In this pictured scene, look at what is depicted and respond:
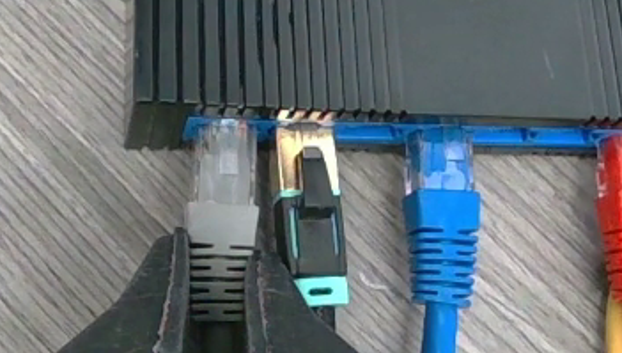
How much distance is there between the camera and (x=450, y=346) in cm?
15.8

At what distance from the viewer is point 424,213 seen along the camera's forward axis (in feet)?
0.511

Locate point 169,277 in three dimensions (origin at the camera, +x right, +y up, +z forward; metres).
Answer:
(-0.023, -0.016, 0.121)

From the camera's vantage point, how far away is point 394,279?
163 mm

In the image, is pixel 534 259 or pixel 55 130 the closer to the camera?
pixel 55 130

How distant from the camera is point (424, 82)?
0.492 feet

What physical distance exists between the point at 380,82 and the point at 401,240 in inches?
1.44

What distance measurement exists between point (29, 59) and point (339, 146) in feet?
0.221

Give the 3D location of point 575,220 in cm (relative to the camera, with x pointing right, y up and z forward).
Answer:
(5.9, -1.0, 17.8)

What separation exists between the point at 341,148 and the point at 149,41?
0.048 meters

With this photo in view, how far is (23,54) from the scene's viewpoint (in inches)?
6.08

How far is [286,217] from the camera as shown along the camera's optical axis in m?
0.147

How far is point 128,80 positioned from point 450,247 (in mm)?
72

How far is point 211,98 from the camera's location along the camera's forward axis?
0.452 feet

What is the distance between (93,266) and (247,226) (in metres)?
0.033

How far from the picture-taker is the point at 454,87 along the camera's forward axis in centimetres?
15.1

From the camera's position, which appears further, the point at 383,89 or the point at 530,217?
the point at 530,217

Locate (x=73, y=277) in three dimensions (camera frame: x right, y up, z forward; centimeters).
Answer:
(-4.7, -2.0, 14.6)

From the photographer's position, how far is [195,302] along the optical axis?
0.135 metres

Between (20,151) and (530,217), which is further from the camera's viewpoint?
(530,217)
